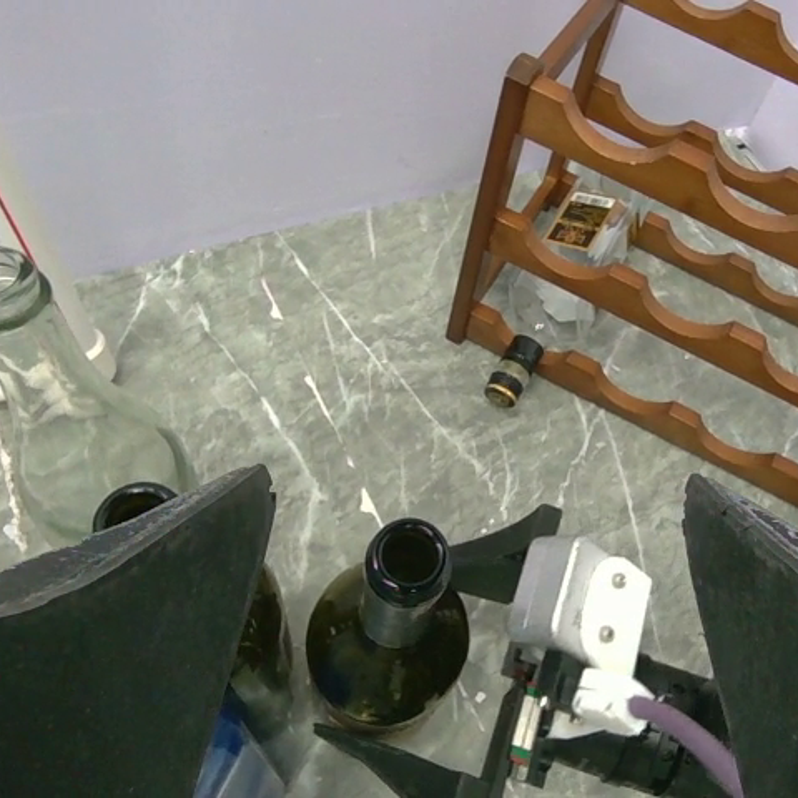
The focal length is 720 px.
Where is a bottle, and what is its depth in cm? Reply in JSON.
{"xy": [386, 627], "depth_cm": 26.8}
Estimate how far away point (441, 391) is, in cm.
61.5
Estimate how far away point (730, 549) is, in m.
0.118
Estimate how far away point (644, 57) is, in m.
0.742
